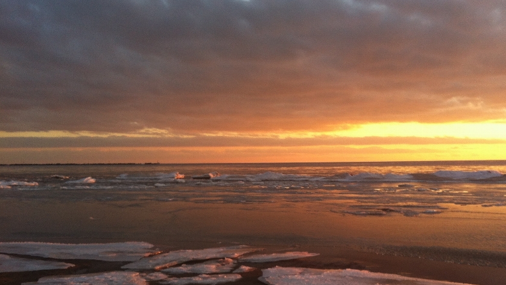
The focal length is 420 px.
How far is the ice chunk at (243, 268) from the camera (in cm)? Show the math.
Edge pixels: (232, 271), (255, 268)
True size ~ 35.6 cm
Size in pixels = sqrt((255 - 232)**2 + (271 - 268)**2) = 23 px
Depth = focal length * true size / size in pixels = 420 * 35.6 / 23 = 650.1 cm
